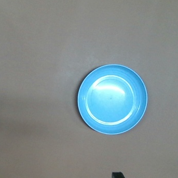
Gripper-to-blue plate at (112, 99) alignment offset, please. (Unit: cm)
=> Right by 14.7 cm / up by 2.0 cm.
remaining TCP advance to the blue plate at (112, 99) (cm)?
=> 41.8 cm.
